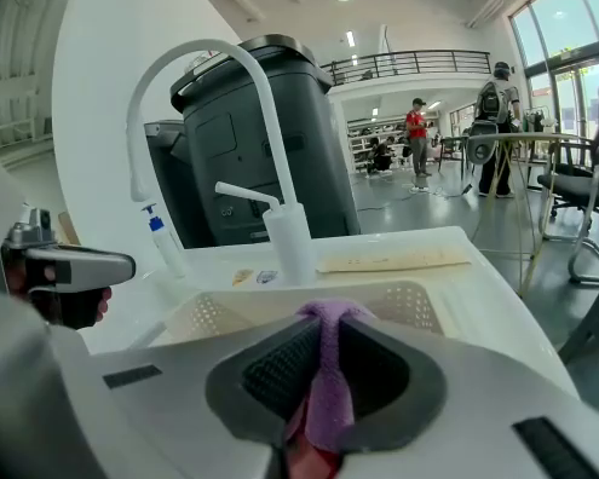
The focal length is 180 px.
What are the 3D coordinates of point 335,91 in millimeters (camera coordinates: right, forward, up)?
(870, 4087, 4117)

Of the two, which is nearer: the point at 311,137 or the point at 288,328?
the point at 288,328

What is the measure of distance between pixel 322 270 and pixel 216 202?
53.1 centimetres

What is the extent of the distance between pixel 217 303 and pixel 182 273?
16.1 cm

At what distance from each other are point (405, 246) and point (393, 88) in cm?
568.4

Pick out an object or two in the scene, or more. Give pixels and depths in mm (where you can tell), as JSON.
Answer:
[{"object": "basket", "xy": [222, 310], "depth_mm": 296}, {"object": "purple towel", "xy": [330, 381]}]

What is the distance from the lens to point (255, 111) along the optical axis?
0.465 metres

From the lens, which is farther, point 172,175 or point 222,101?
point 172,175

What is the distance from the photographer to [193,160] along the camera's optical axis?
0.611 meters

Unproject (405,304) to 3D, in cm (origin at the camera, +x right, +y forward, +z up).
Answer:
(12.1, 18.4, -7.8)

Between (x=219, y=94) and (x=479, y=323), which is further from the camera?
(x=219, y=94)

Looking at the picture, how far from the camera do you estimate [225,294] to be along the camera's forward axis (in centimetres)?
28.2

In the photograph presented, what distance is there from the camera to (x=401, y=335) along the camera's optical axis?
0.228 ft

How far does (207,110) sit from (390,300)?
70.8cm

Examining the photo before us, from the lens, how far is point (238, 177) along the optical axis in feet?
1.847

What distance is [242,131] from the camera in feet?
1.630

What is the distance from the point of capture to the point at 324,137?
19.54 inches

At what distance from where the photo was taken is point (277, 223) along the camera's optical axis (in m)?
0.233
